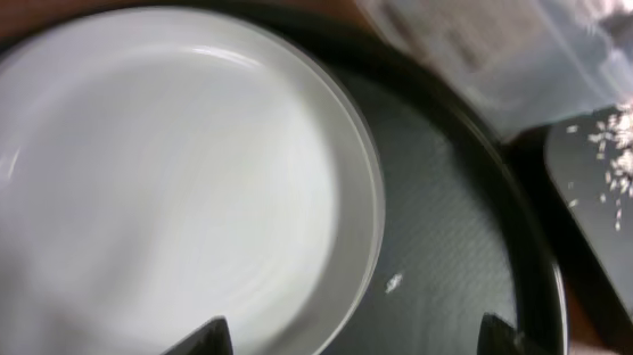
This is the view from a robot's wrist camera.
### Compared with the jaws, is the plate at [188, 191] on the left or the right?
left

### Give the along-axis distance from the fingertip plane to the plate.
~10.2 centimetres

